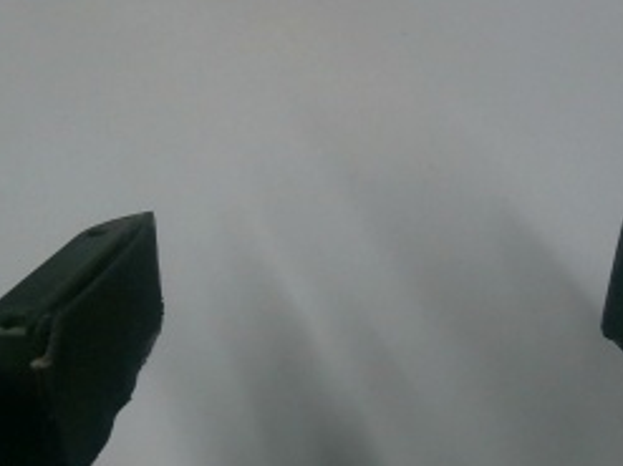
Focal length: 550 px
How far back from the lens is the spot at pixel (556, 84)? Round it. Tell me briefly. About 20 centimetres from the camera.
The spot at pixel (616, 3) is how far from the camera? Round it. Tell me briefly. Close to 22 centimetres.
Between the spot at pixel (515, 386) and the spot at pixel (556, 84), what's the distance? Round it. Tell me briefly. Best guess: 12 centimetres.
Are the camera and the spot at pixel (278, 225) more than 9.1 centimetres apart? Yes.
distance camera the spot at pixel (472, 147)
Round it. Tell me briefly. Approximately 19 centimetres.
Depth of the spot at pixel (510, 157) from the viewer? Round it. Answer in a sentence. I'd estimate 18 centimetres.
